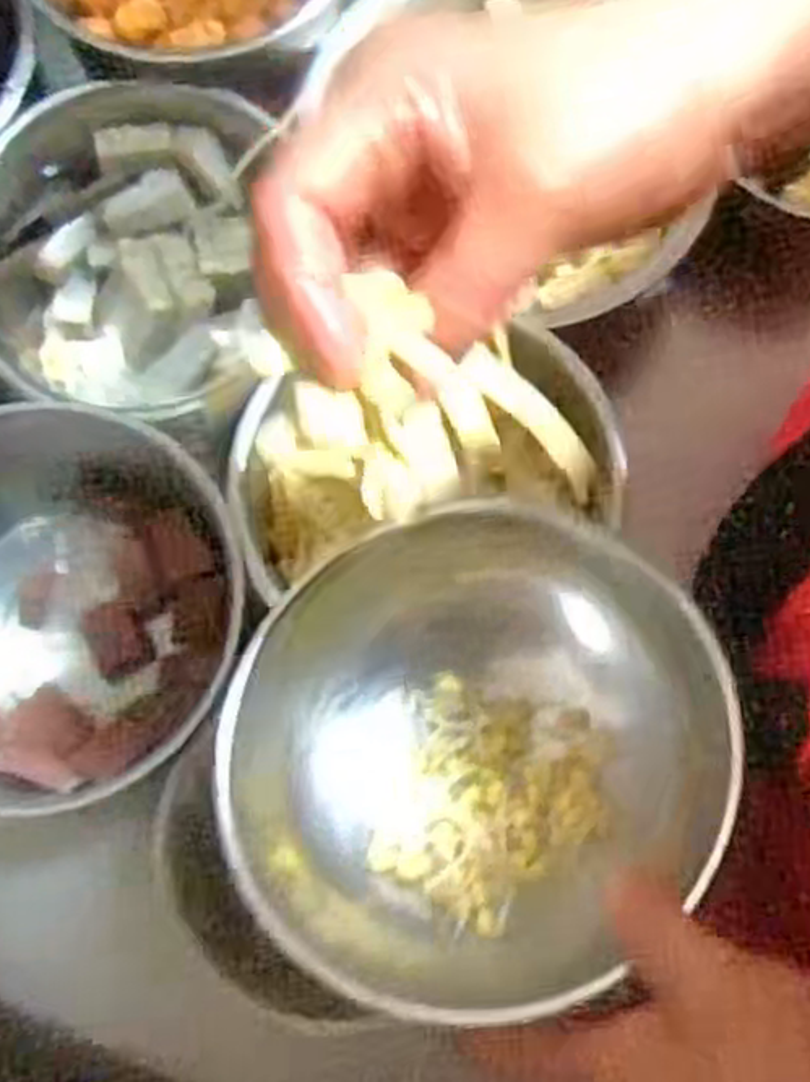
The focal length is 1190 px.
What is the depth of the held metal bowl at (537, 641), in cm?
39.7
